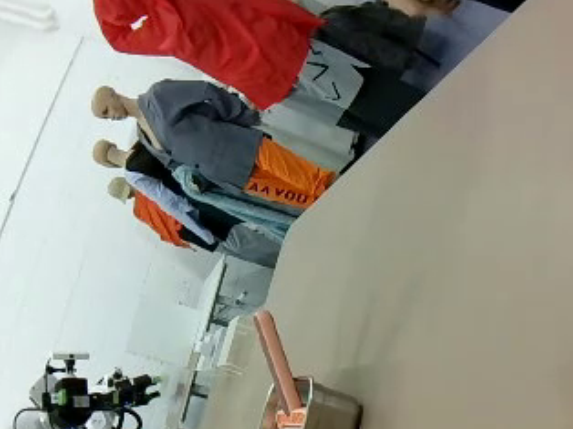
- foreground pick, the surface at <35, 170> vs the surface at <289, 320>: the surface at <289, 320>
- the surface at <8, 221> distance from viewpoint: 12.0 ft
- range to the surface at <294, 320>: 3.3 ft
